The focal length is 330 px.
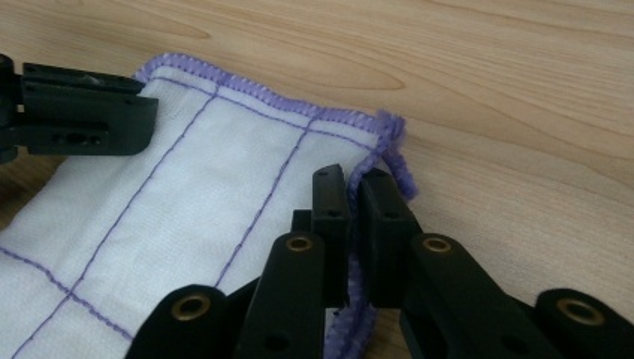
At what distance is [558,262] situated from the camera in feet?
0.324

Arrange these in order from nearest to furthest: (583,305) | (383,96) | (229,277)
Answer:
(583,305), (229,277), (383,96)

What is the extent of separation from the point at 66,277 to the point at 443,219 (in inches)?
4.64

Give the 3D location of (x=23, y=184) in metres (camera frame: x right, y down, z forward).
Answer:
(-0.129, 0.002, 0.141)

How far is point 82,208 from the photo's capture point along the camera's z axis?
10.5 cm

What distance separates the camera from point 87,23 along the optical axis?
0.181 meters

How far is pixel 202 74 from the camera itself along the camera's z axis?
12.7cm

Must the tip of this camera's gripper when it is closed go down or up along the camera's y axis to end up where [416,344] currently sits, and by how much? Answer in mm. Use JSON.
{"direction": "down", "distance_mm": 28}

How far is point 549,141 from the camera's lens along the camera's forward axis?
11.4 cm

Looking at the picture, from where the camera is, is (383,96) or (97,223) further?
(383,96)

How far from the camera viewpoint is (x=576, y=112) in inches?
4.60

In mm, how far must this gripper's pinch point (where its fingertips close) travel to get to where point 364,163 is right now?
21

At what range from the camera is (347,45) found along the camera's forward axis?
146 mm

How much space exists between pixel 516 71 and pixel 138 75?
0.150 m

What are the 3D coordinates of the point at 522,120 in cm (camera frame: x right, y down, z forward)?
(7.6, -2.2, 11.9)

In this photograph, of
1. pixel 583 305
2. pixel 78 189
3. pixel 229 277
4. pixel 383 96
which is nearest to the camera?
pixel 583 305

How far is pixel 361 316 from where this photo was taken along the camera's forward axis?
0.082 meters

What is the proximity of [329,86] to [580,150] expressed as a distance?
0.310 ft

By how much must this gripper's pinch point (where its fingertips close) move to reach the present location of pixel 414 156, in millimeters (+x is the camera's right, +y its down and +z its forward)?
(27, -15, 6)

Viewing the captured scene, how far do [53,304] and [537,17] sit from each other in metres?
0.203

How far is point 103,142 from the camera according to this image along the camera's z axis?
106 mm

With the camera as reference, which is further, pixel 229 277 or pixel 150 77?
pixel 150 77

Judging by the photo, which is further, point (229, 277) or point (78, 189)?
point (78, 189)

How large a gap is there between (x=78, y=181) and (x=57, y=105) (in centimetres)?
2.7

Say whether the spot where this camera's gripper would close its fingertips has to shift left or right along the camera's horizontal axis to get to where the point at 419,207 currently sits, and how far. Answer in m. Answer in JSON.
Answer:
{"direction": "right", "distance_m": 0.027}

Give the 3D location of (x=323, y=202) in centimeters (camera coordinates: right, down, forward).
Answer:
(0.2, 0.6, 7.9)

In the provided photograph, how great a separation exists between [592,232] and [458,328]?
3.25 inches
